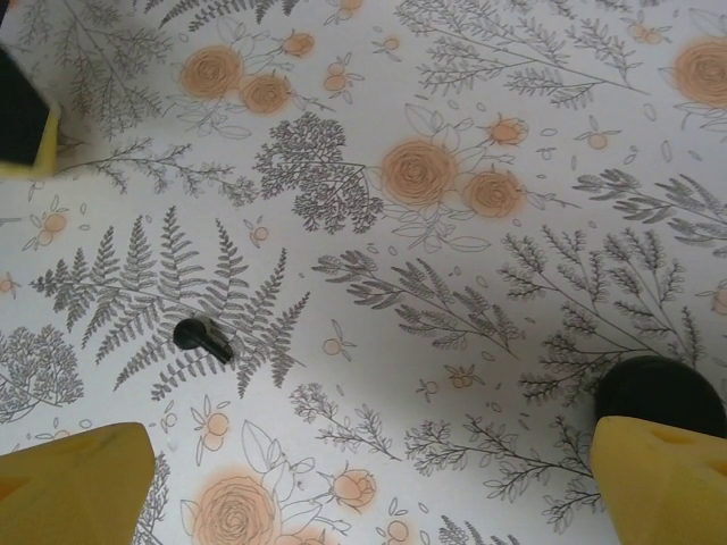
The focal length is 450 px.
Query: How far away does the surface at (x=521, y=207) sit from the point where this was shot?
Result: 23.2 cm
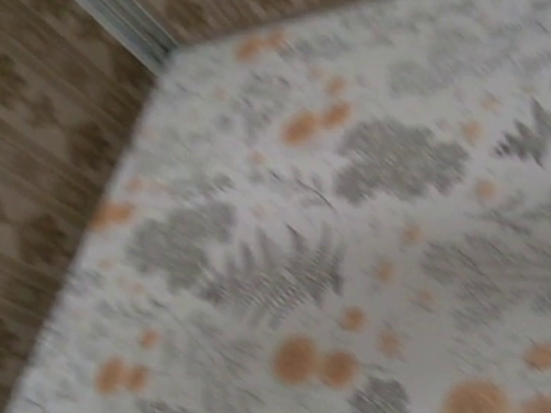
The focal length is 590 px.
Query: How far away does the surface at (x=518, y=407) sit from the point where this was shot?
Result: 33.7 cm
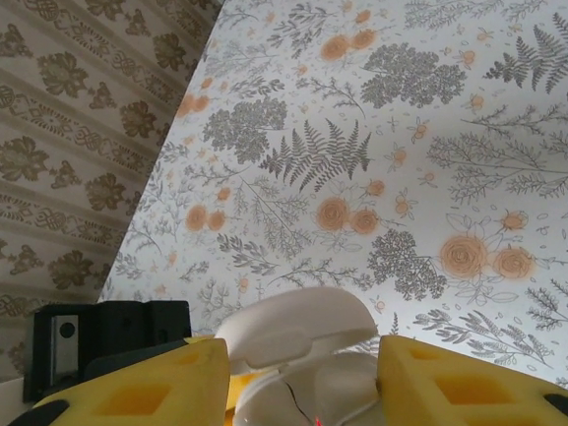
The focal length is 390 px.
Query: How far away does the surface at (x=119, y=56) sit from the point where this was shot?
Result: 64.8 cm
